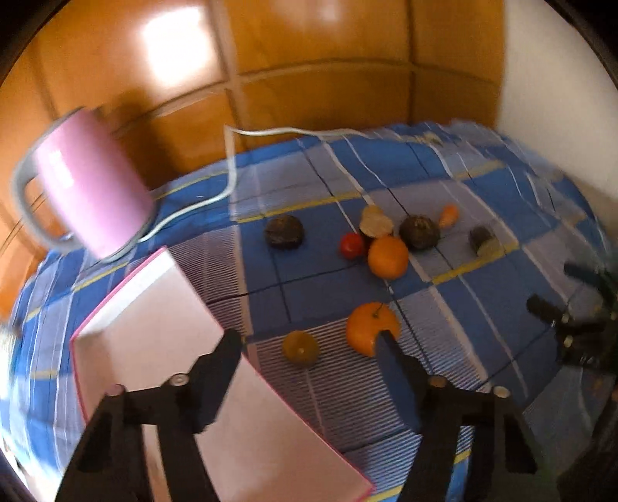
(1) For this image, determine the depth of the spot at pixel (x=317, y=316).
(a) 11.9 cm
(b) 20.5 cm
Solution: b
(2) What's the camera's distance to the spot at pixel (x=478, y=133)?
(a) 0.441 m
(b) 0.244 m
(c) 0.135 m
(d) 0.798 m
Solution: a
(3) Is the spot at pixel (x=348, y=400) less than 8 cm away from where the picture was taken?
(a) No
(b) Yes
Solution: a
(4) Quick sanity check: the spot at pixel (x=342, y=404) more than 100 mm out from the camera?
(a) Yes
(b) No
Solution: a
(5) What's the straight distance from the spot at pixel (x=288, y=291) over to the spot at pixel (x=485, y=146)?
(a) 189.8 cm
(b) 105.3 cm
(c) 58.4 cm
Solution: c
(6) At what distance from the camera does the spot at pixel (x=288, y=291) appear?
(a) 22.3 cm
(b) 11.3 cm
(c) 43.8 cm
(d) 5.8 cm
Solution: a
